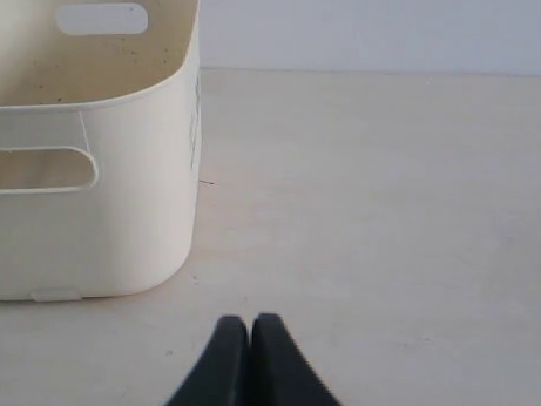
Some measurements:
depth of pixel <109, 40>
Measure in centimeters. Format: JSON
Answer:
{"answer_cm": 49.9}
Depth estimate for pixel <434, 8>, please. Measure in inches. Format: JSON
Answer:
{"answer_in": 23.8}
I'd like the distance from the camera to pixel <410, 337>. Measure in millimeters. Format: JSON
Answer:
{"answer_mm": 339}
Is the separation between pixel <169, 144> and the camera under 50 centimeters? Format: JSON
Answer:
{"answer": true}
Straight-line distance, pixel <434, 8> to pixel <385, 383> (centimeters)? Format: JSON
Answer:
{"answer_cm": 42.9}
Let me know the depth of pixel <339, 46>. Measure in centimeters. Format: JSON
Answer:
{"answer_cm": 64.0}
